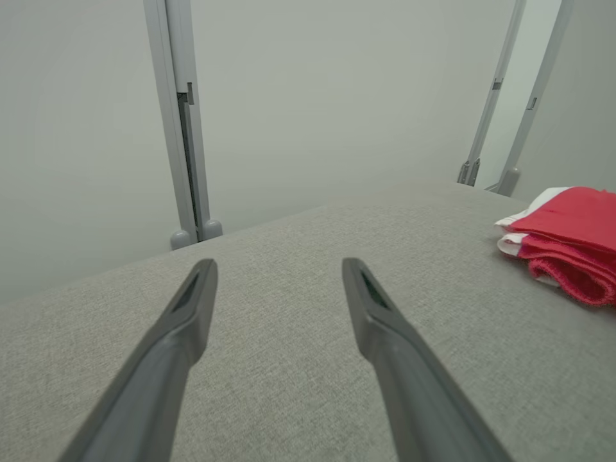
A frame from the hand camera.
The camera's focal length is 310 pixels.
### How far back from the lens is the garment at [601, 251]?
Looks like 25.7 cm.

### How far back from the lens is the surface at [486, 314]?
Looks like 25.0 cm.

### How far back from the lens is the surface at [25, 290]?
Looks like 46.9 cm.

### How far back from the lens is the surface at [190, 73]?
Looks like 51.7 cm.

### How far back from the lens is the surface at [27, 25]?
Looks like 36.3 cm.

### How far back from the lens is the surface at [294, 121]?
Looks like 67.8 cm.

